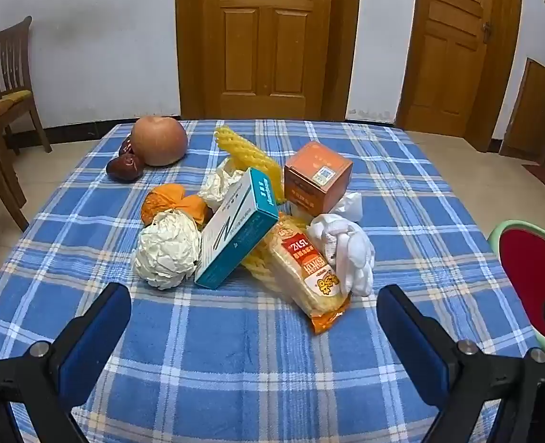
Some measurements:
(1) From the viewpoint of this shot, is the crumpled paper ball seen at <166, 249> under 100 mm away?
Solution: no
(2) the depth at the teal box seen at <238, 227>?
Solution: 18.8 cm
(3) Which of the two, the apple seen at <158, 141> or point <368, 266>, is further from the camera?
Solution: the apple seen at <158, 141>
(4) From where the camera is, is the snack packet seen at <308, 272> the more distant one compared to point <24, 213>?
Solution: no
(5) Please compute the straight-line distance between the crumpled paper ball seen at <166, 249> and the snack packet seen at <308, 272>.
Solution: 10.2 cm
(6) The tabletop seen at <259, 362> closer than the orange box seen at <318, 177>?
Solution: yes
